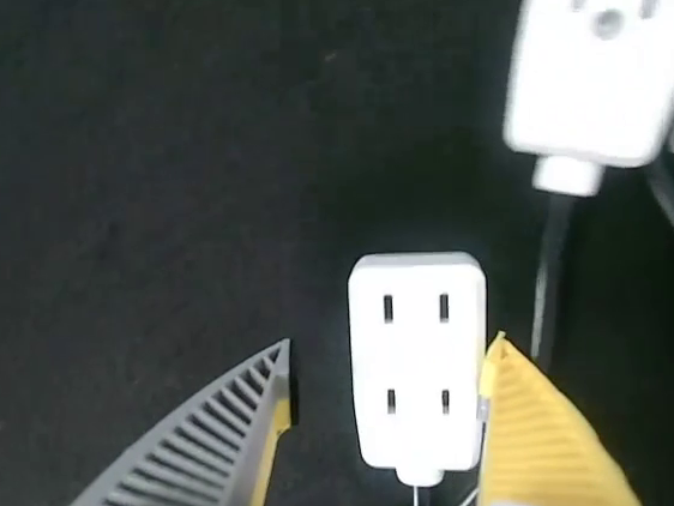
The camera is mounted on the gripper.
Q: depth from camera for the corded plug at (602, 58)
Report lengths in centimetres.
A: About 10.4 centimetres.
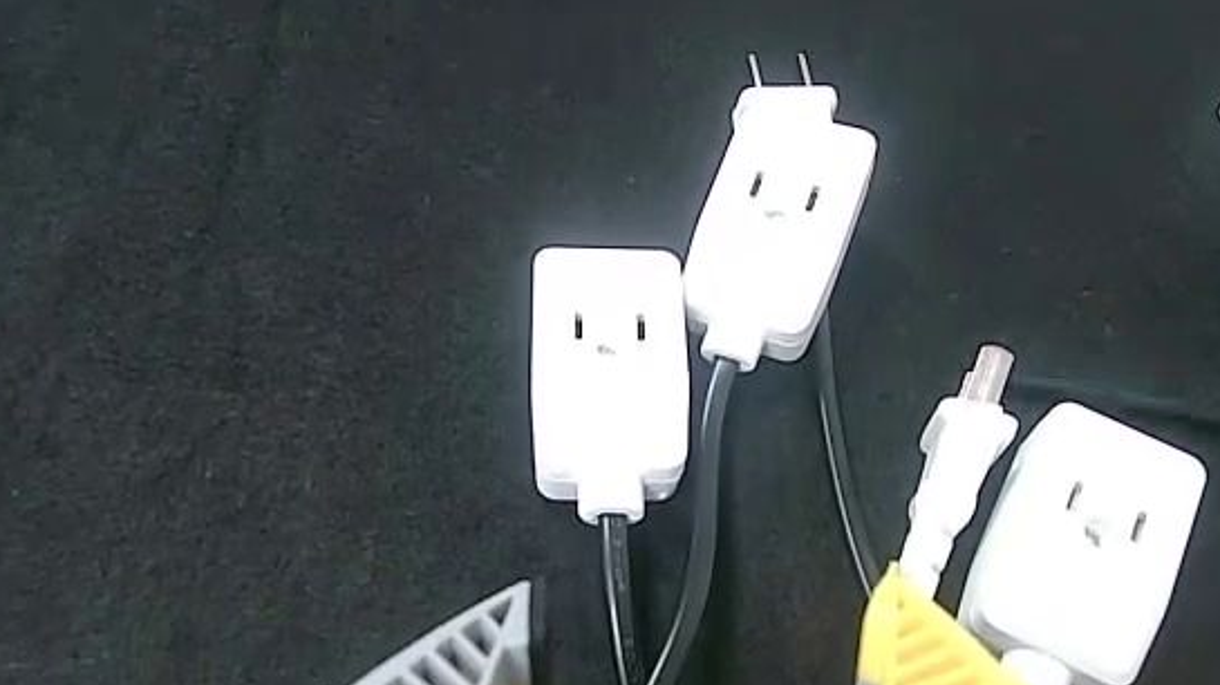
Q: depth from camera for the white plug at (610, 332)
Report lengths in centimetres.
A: About 19.4 centimetres.
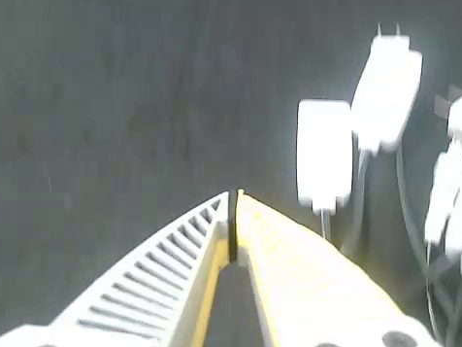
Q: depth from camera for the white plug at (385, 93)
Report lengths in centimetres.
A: About 25.4 centimetres.
